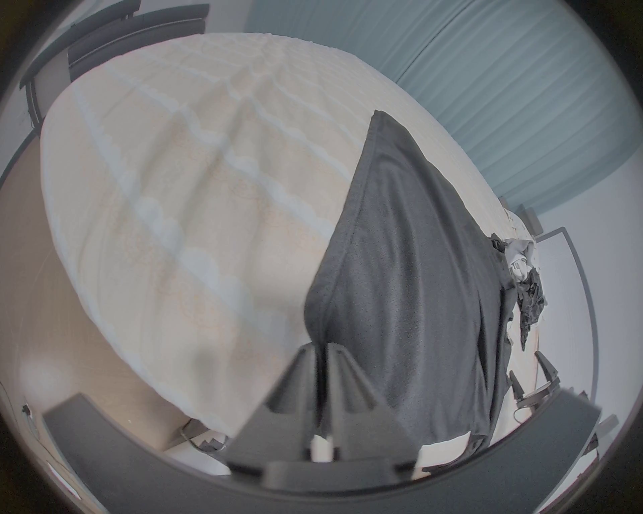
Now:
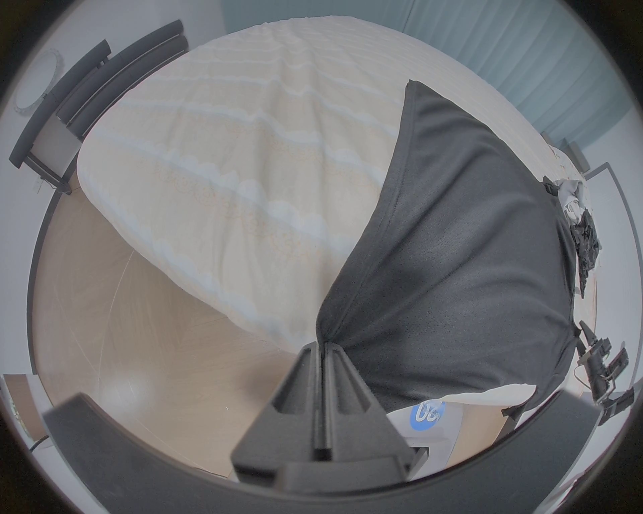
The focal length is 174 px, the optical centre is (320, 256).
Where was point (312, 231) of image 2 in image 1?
[167, 238]
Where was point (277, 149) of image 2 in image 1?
[178, 144]
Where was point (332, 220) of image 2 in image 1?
[193, 230]
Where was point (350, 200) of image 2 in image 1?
[225, 212]
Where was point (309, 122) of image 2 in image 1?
[227, 125]
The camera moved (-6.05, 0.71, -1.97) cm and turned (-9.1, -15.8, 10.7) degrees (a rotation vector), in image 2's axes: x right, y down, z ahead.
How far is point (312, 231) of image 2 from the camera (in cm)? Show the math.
In image 1: (167, 238)
Lens distortion: too large to triangulate
Depth: about 12.0 cm
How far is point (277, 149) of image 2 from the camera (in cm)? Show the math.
In image 1: (178, 144)
Lens distortion: too large to triangulate
Depth: about 13.1 cm
